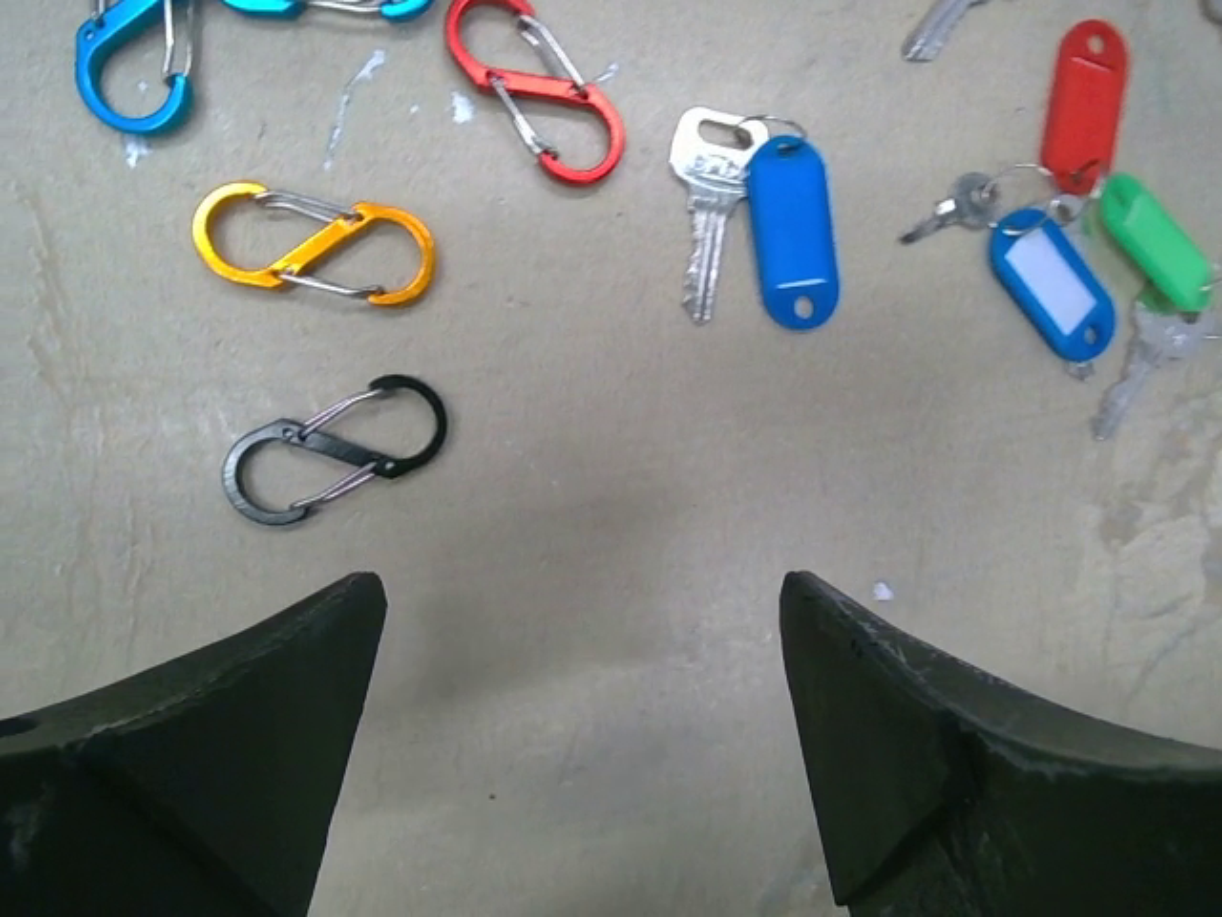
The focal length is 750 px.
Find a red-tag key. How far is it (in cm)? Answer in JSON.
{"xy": [1085, 106], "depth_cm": 20.6}
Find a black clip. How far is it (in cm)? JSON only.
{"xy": [335, 449], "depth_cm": 16.9}
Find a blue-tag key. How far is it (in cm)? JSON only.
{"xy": [789, 230], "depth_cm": 18.8}
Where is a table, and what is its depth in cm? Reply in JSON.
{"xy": [631, 478], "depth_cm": 18.7}
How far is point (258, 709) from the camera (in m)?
0.096
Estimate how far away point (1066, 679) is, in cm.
21.8
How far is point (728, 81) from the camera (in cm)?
18.7
